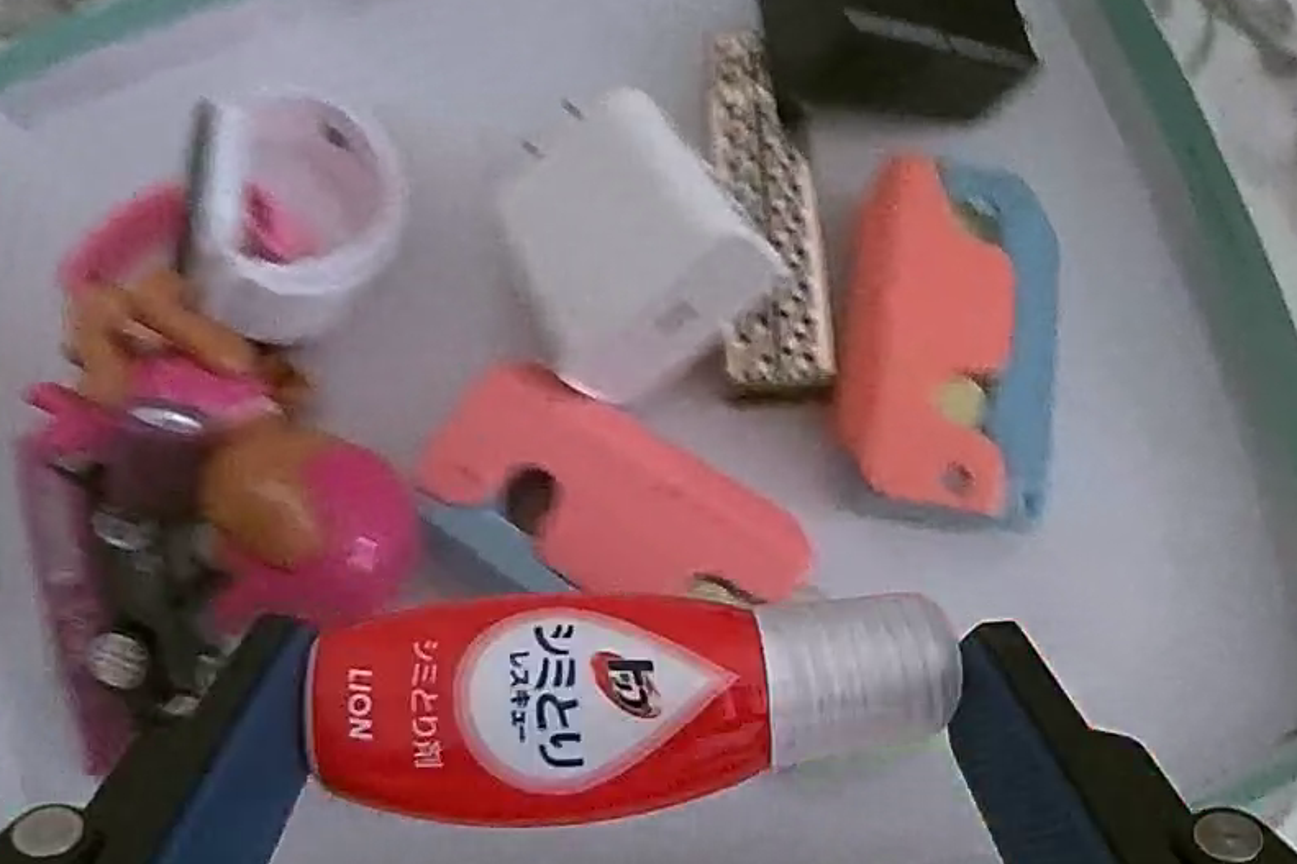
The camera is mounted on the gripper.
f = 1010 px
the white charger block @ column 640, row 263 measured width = 4.0 cm
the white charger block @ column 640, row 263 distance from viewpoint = 17.3 cm
